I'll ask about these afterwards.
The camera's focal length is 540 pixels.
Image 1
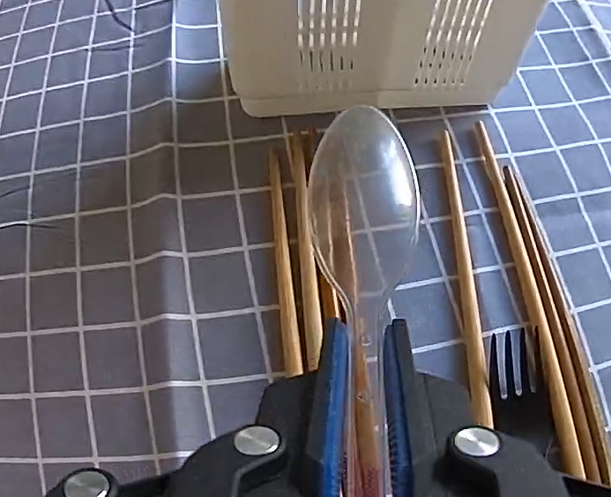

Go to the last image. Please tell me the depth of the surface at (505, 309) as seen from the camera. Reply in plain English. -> The surface at (505, 309) has a depth from the camera of 0.216 meters.
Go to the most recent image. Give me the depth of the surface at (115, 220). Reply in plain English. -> The surface at (115, 220) is at a depth of 0.235 meters.
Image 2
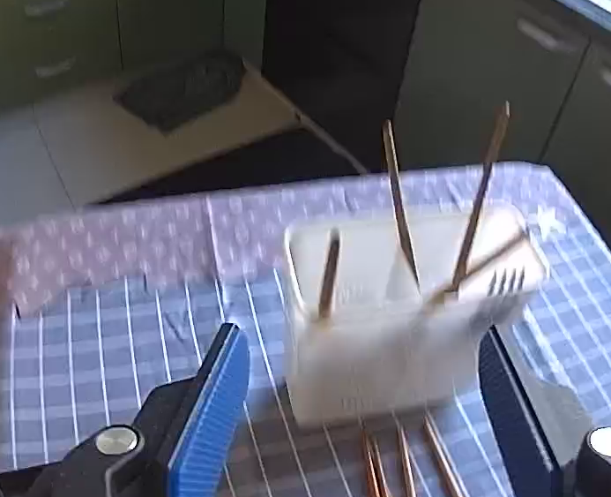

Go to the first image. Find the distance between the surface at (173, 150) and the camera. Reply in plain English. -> Measured from the camera, the surface at (173, 150) is 0.248 meters away.
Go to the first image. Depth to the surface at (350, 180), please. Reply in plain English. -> The distance between the lens and the surface at (350, 180) is 0.137 meters.
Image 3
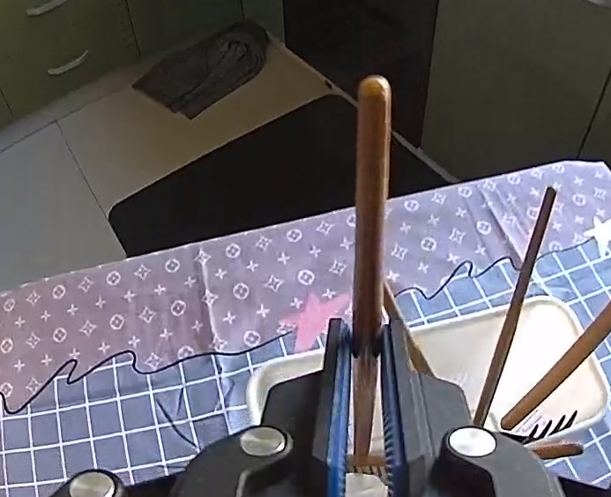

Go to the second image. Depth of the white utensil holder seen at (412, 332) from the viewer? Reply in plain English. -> The white utensil holder seen at (412, 332) sits 0.288 meters from the camera.
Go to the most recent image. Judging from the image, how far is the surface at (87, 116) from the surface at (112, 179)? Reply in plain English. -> Going straight from the surface at (87, 116) to the surface at (112, 179) covers 0.336 meters.
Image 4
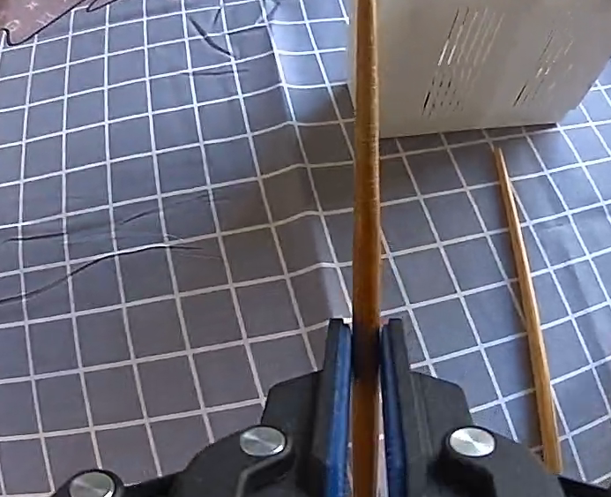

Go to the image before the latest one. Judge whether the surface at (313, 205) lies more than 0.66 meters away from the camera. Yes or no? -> Yes.
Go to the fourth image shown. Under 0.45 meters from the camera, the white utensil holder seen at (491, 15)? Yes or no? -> Yes.
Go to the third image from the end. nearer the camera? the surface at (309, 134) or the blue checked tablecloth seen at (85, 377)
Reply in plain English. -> From the camera's viewpoint, the closer of the surface at (309, 134) and the blue checked tablecloth seen at (85, 377) is the blue checked tablecloth seen at (85, 377).
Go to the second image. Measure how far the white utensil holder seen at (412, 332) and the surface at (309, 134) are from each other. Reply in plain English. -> The estimated distance from the surface at (309, 134) to the white utensil holder seen at (412, 332) is 1.503 meters.
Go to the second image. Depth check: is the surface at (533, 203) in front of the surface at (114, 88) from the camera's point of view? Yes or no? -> Yes.
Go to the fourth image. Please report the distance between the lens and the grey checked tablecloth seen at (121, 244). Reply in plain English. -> Along the camera's viewing axis, the grey checked tablecloth seen at (121, 244) is 0.258 meters out.
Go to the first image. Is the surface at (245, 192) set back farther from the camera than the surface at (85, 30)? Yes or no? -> No.
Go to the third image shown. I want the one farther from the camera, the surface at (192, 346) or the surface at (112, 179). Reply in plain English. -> Between the surface at (192, 346) and the surface at (112, 179), the more distant from the lens is the surface at (112, 179).
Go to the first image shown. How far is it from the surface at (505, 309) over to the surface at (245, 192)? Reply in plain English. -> A string stretched from the surface at (505, 309) to the surface at (245, 192) would measure 0.123 meters.
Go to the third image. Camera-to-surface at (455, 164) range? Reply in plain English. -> The surface at (455, 164) is at a depth of 1.285 meters.
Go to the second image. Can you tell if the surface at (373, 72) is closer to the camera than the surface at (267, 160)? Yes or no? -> Yes.
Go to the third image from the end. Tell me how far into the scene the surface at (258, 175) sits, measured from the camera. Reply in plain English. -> The surface at (258, 175) lies at roughly 1.593 meters from the camera.
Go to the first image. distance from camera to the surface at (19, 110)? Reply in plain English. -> The surface at (19, 110) sits 0.263 meters from the camera.
